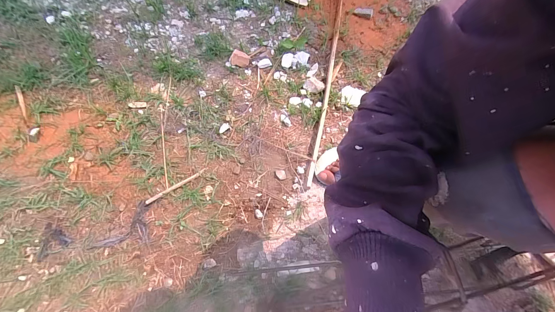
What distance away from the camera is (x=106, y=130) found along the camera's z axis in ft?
2.269

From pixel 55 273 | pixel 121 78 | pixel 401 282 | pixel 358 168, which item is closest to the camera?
pixel 401 282

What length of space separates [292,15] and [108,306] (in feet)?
3.116

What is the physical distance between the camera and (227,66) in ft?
2.610

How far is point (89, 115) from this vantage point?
712mm

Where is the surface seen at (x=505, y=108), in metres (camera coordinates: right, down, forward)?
(0.138, -0.029, 0.158)

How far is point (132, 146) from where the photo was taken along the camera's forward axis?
656mm

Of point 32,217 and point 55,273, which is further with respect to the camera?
point 32,217

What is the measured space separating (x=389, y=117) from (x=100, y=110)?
0.772 metres

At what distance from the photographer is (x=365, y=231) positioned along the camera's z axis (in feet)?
0.616

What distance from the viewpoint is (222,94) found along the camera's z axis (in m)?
0.756

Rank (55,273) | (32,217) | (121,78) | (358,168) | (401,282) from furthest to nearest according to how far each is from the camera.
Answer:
(121,78)
(32,217)
(55,273)
(358,168)
(401,282)

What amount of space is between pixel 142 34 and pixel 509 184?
3.201 feet

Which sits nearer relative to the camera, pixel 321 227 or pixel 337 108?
pixel 321 227

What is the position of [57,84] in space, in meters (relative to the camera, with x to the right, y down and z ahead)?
(-0.627, -0.205, 0.742)

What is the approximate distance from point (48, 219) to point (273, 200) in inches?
19.73

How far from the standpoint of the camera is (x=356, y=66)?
822 millimetres

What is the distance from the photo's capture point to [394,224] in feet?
0.577

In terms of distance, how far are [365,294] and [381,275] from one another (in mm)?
16

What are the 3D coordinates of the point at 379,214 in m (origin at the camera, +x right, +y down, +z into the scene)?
(0.071, 0.040, 0.180)

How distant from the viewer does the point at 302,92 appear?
2.531 feet

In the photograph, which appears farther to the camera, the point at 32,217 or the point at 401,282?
the point at 32,217

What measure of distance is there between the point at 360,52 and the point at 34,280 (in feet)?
3.300
